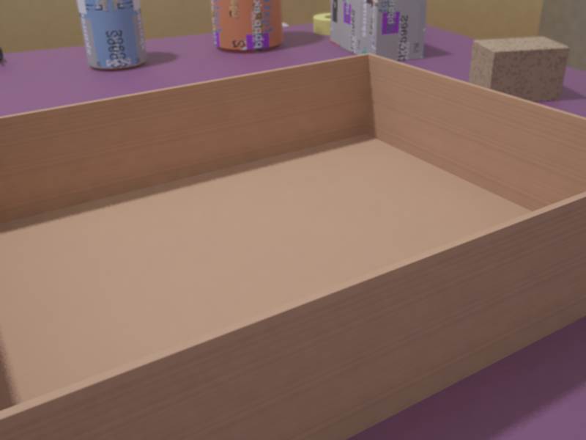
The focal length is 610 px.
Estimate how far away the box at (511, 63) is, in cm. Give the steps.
Physical span ≈ 8.1 cm
Endpoints: (471, 56), (564, 74)
Span in the image = sqrt((564 - 471)^2 + (74 - 56)^2) = 95 px
Distance from the camera = focal length * physical span / span in the image = 610 * 8.1 / 95 = 52.0 cm
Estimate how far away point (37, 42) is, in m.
3.755
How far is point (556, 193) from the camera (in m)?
0.337
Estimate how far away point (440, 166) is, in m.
0.412
